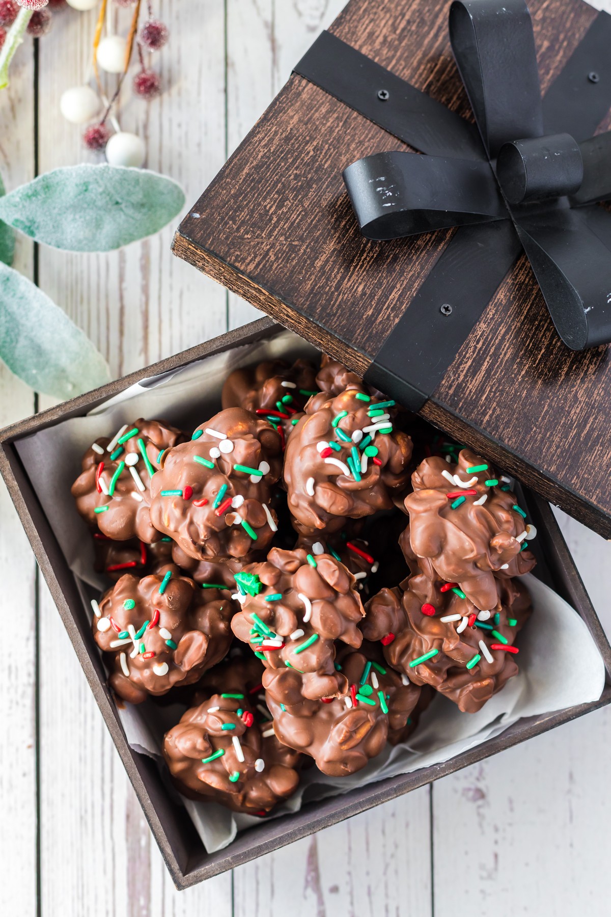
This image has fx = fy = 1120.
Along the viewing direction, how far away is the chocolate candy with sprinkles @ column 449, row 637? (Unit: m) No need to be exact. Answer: 0.35 m
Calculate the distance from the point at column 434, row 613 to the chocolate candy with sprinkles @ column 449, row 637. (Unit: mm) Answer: 9 mm
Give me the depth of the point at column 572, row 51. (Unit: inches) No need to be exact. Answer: 15 in
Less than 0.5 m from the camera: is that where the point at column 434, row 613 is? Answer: Yes
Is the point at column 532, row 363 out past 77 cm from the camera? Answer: No
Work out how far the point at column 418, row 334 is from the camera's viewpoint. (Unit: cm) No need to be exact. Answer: 35 cm
